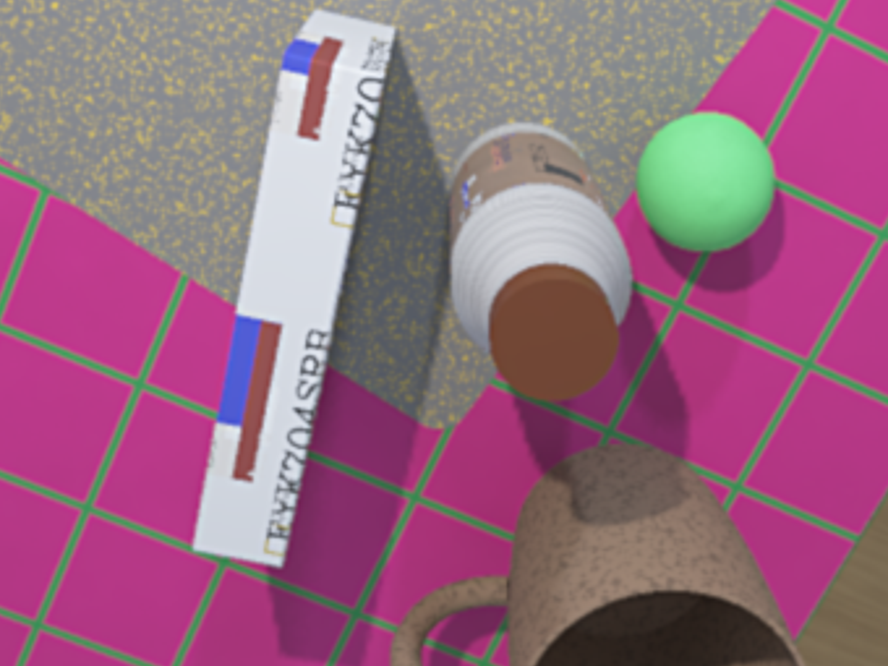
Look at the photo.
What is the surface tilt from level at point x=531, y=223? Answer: about 70 deg
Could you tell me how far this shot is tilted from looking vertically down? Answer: about 19 deg
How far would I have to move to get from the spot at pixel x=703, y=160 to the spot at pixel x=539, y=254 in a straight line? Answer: about 9.9 cm
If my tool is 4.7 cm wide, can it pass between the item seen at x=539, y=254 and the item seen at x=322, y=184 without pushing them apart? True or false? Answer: false
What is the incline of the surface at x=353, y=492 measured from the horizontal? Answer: about 0 deg
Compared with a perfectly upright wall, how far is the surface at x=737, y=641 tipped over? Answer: about 3 deg
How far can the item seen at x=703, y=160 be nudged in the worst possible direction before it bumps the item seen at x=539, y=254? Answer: about 1.2 cm
